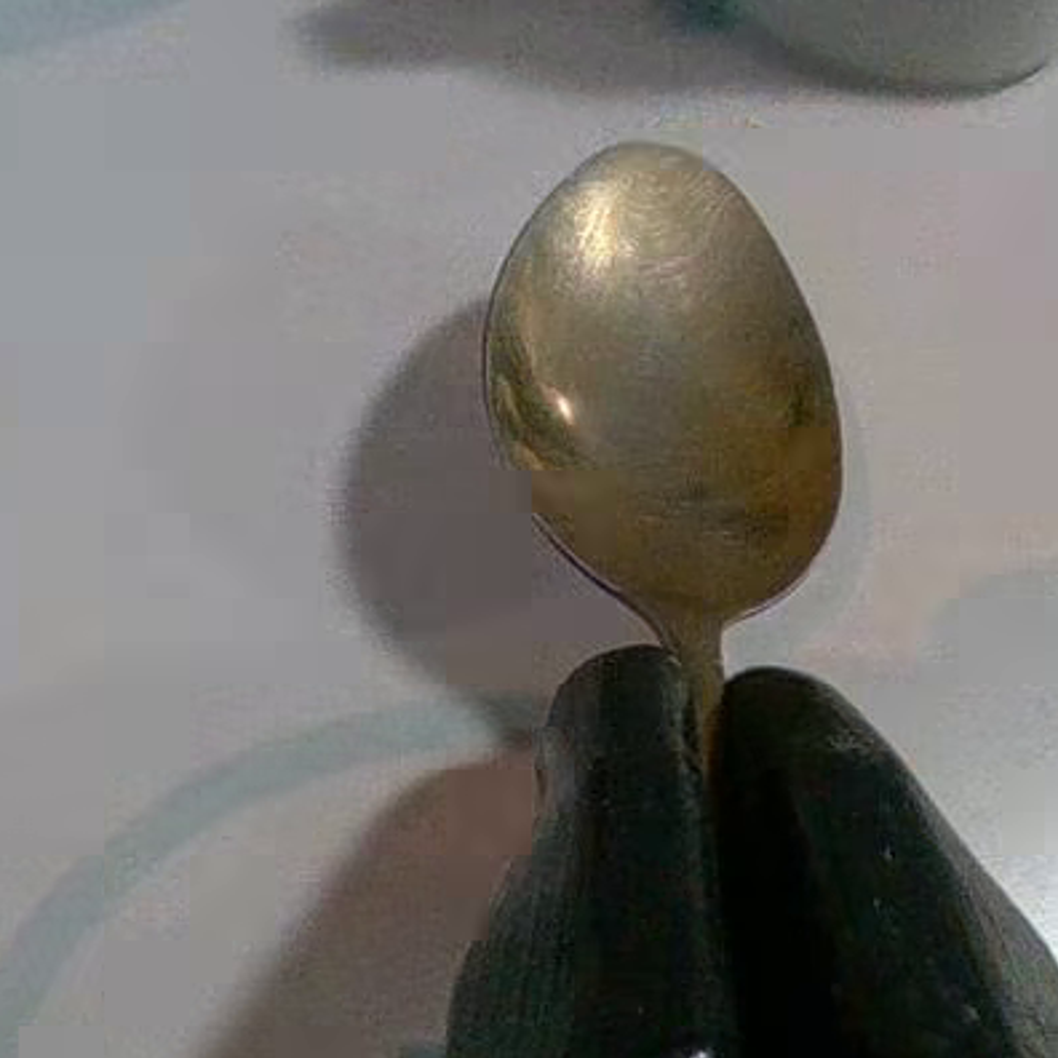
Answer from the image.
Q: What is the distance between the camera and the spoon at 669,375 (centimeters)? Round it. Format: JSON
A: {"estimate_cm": 12}
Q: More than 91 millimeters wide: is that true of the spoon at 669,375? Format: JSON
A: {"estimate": false}
